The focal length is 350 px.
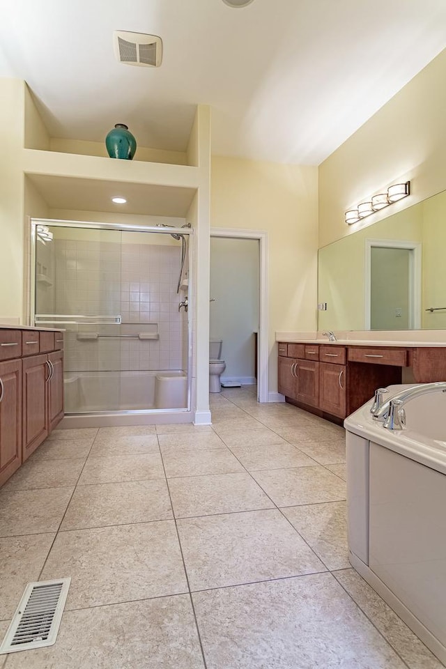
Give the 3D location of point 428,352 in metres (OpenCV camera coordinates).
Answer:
(1.24, 0.11, 2.11)

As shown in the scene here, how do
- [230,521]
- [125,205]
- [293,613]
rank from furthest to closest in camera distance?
[125,205], [230,521], [293,613]

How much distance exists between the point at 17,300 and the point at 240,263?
3.65 meters

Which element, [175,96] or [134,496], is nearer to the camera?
[134,496]

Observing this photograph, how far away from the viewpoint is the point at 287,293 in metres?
4.11

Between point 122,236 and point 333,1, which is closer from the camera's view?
point 333,1

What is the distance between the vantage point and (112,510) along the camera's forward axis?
5.18ft

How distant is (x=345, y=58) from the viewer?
8.24ft

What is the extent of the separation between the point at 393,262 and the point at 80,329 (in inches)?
109

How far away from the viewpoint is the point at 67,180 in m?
2.98

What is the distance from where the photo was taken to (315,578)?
1134mm

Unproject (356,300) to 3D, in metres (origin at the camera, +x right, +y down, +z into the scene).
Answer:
(1.32, -0.33, 3.46)

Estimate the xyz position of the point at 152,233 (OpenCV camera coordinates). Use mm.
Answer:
(-661, -948, 3264)

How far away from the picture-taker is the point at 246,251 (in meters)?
5.80

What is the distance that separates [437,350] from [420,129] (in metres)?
1.78

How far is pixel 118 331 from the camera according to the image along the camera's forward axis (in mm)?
3268

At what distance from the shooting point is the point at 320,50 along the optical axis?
2.45 metres

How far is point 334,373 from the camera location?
2.93 meters

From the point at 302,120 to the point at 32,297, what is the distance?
9.57 feet

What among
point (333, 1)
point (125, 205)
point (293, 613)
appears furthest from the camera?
point (125, 205)

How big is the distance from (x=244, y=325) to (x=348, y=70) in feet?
12.2

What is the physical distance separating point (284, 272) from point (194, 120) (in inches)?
71.7

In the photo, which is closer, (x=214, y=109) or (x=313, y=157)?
(x=214, y=109)
